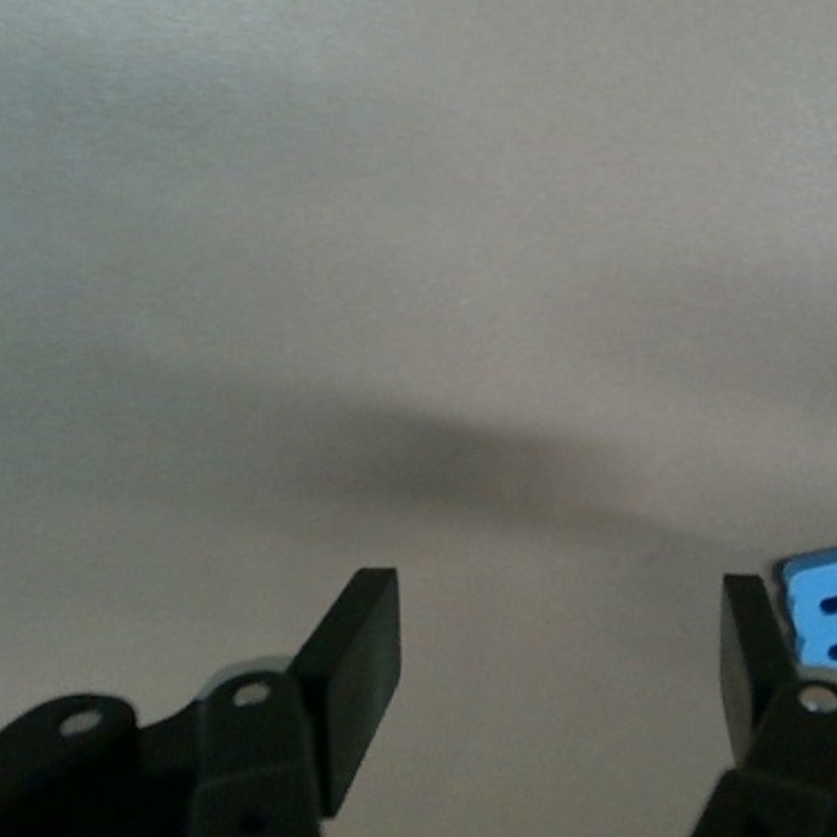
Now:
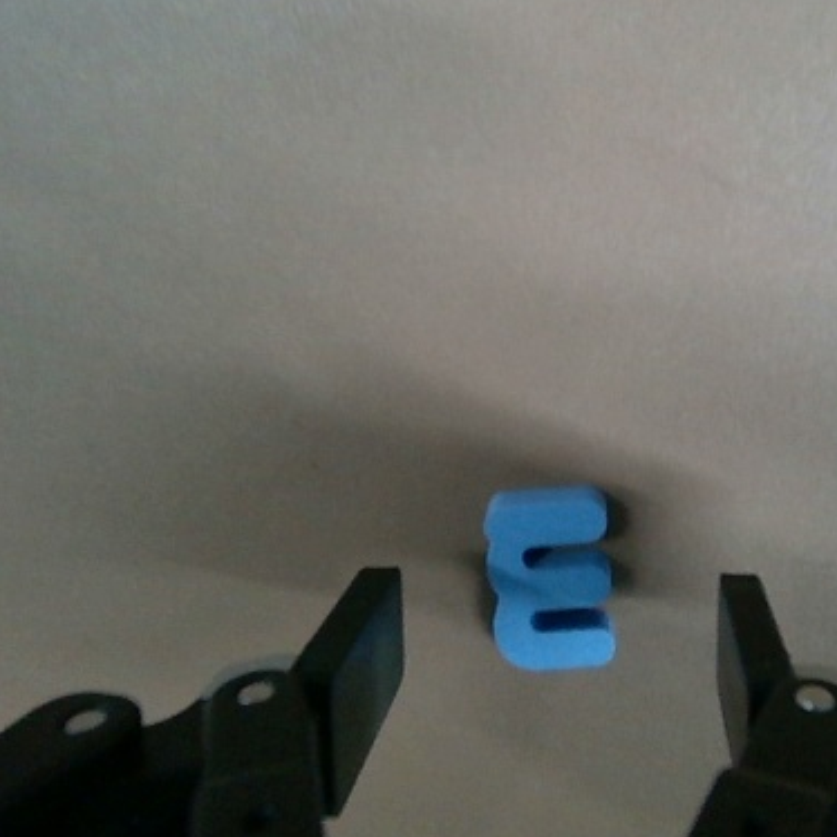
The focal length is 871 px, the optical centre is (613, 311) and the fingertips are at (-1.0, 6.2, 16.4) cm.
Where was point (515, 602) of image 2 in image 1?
[816, 639]
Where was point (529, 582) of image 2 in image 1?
[825, 624]
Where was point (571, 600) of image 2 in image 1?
out of view
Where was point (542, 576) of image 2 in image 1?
[835, 618]
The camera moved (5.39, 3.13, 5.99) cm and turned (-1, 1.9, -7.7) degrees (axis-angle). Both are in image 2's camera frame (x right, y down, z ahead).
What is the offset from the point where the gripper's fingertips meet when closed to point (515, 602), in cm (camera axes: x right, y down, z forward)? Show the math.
Same point in image 1: (816, 639)
Lens distortion: small
Corrected for the turn = (816, 639) rotated by (1, -1.9, 7.7) degrees = (741, 642)
Disparity in x = 741 − 515 = 226 px
Pixels from centre = 741 − 613 = 128 px
Depth = (focal length × move right − pixels from centre × move ahead) / disparity = (871 × 5.39 − 128 × 5.99) / 226 = (4694.69 − 766.72) / 226 = 3927.97 / 226 = 17.4 cm
Right of the camera = (x − centre x) × depth / focal length = (515 − 613) × 17.4 / 871 = -2.0 cm
Down from the camera = (y − centre y) × depth / focal length = (602 − 311) × 17.4 / 871 = 5.8 cm
Offset = (right, down, depth) − fingertips = (-2.0, 5.8, 17.4) − (-1.0, 6.2, 16.4) = (-1.0, -0.4, 1.0) cm
Between the fingers? maybe
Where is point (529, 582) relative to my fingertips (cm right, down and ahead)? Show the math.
Same point in image 1: (825, 624)
Lens distortion: small
Corrected for the turn = (825, 624) rotated by (1, -1.9, 7.7) degrees = (751, 628)
Disparity in x = 751 − 529 = 222 px
Pixels from centre = 751 − 613 = 138 px
Depth = (focal length × move right − pixels from centre × move ahead) / disparity = (871 × 5.39 − 138 × 5.99) / 222 = (4694.69 − 826.62) / 222 = 3868.07 / 222 = 17.4 cm
Right of the camera = (x − centre x) × depth / focal length = (529 − 613) × 17.4 / 871 = -1.7 cm
Down from the camera = (y − centre y) × depth / focal length = (582 − 311) × 17.4 / 871 = 5.4 cm
Offset = (right, down, depth) − fingertips = (-1.7, 5.4, 17.4) − (-1.0, 6.2, 16.4) = (-0.7, -0.8, 1.0) cm
Between the fingers? maybe
